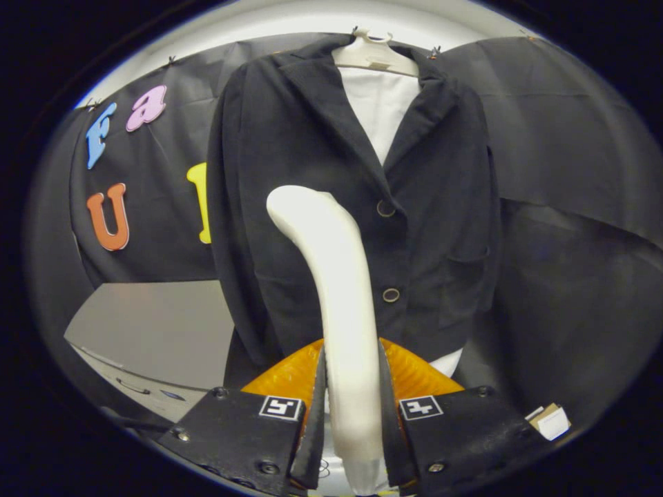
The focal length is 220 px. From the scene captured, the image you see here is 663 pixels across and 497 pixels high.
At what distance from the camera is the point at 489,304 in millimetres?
360

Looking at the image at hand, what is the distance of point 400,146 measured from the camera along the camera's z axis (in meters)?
0.226

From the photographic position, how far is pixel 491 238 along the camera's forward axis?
0.316 m

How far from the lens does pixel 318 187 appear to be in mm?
232

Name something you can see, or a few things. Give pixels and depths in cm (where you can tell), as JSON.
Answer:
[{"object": "pale hanger", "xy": [373, 52]}, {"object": "jacket", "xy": [295, 172], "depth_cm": 22.2}, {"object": "white shirt", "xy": [380, 110], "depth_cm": 22.1}, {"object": "white steamer", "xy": [340, 304], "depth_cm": 11.4}]

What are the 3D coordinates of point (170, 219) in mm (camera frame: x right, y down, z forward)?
(-557, -114, 606)

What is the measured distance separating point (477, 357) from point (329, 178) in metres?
0.969

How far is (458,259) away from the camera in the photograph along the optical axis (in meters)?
0.281

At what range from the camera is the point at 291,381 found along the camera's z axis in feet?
0.288

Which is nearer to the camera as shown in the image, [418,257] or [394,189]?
[394,189]

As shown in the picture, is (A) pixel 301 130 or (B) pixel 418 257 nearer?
(A) pixel 301 130

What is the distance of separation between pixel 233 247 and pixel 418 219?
23.6 centimetres

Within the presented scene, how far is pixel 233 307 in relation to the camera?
28.7 cm

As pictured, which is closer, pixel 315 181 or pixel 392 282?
pixel 315 181

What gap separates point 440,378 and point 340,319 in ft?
0.209

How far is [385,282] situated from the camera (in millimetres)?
278

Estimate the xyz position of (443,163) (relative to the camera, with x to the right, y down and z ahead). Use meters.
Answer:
(0.143, -0.131, 0.246)

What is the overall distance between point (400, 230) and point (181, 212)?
0.698 metres
